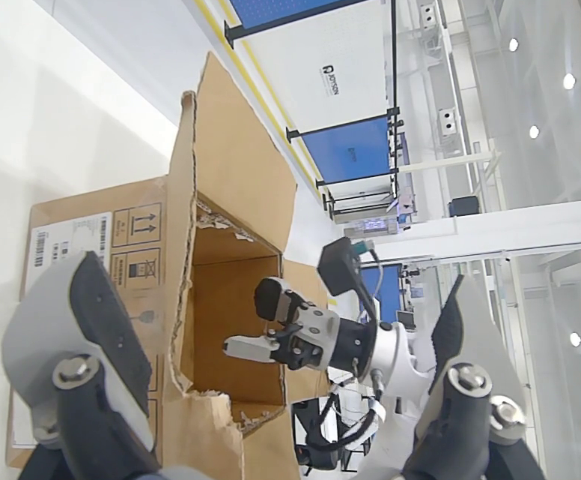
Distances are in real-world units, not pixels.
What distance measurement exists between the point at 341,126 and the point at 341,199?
79.04 inches

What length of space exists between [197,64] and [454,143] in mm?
5386

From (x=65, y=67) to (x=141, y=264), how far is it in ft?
0.949

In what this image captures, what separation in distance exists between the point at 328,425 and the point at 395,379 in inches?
111.18

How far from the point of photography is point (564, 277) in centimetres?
587.6

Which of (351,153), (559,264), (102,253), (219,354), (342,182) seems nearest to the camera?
(102,253)

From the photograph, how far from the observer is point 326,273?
335 millimetres

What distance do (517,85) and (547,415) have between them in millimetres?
5543

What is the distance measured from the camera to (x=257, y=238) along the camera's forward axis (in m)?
0.479

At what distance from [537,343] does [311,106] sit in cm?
558.1

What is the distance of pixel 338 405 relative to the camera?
3029 millimetres

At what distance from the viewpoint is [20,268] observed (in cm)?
31.9

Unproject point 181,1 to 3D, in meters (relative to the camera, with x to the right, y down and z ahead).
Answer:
(-0.599, -1.303, 1.980)

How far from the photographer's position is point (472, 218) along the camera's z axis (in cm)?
541.3

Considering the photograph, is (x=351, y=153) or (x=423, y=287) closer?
(x=351, y=153)

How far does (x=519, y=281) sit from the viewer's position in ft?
20.441

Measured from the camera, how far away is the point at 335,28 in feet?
8.231

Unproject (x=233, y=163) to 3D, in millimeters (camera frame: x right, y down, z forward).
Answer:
(-61, -83, 394)

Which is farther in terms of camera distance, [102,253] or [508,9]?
[508,9]

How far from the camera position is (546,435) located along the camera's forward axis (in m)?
5.587

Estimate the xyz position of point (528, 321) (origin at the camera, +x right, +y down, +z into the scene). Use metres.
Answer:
(4.067, 1.391, 6.042)

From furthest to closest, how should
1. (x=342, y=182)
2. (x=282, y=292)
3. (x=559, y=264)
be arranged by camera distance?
1. (x=559, y=264)
2. (x=342, y=182)
3. (x=282, y=292)

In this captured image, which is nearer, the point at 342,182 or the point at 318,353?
the point at 318,353
